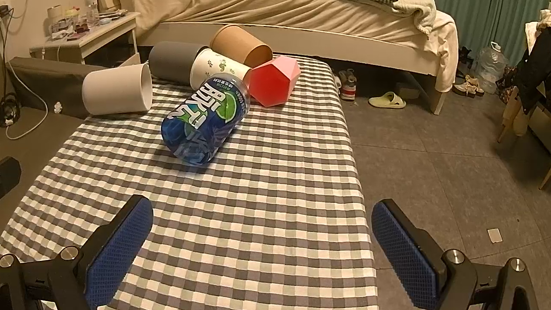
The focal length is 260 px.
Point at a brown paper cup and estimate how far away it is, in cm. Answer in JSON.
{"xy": [231, 40], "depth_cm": 43.3}
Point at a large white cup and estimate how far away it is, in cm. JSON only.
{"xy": [122, 88], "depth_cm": 32.6}
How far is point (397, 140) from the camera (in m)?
1.17
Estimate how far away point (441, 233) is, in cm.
73.0
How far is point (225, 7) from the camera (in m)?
1.22
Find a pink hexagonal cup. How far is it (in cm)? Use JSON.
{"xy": [272, 80], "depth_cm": 37.5}
